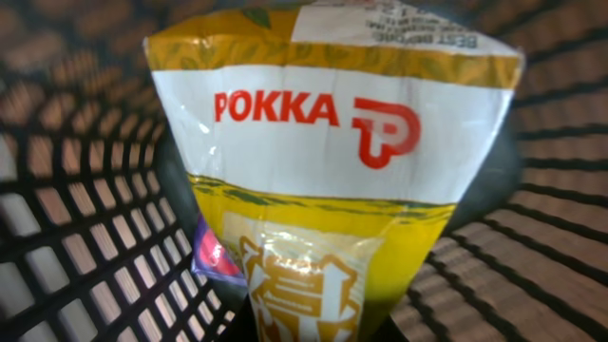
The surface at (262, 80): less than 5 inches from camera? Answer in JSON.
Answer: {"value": true}
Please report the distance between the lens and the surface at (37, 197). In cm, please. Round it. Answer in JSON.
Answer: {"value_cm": 18}
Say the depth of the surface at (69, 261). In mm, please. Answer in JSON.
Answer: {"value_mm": 185}
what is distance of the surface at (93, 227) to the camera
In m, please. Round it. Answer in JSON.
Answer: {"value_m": 0.21}
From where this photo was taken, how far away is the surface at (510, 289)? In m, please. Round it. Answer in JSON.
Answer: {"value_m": 0.22}
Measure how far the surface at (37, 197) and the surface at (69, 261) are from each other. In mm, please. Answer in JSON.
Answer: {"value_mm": 43}
